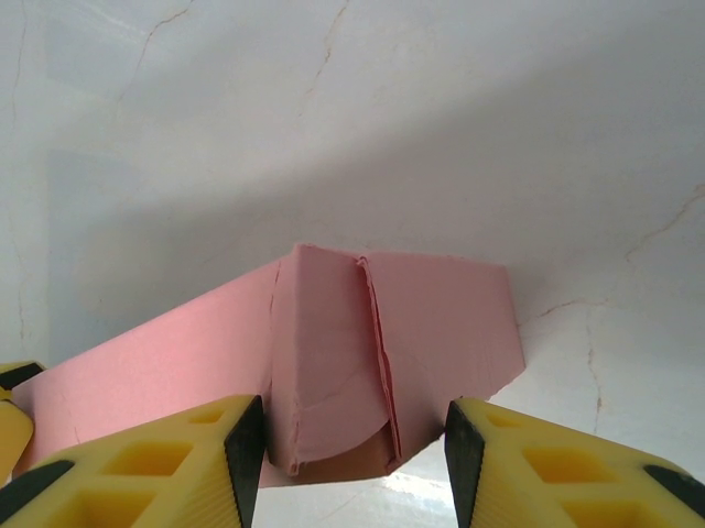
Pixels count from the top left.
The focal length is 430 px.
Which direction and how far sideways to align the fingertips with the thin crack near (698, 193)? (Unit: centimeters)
right by 10.6

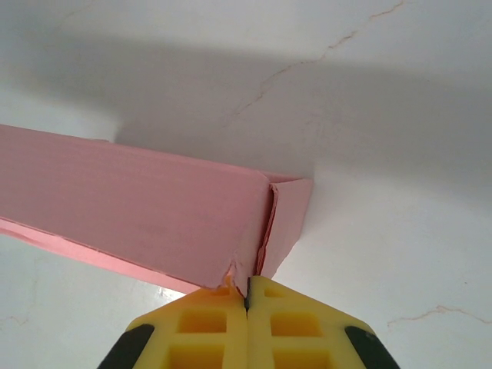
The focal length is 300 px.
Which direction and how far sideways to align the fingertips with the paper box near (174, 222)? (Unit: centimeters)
left by 2.0

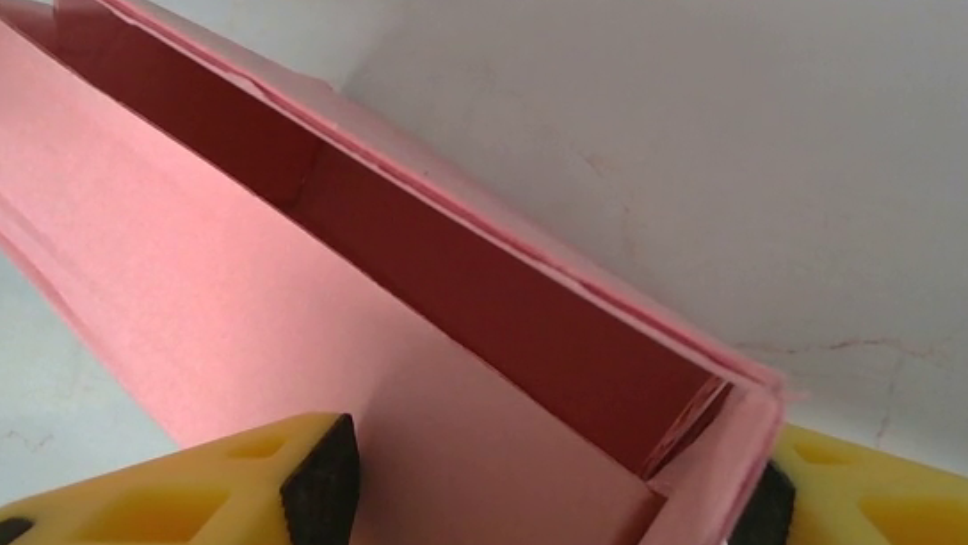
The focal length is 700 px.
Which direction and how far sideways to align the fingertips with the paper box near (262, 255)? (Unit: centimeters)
left by 4.2

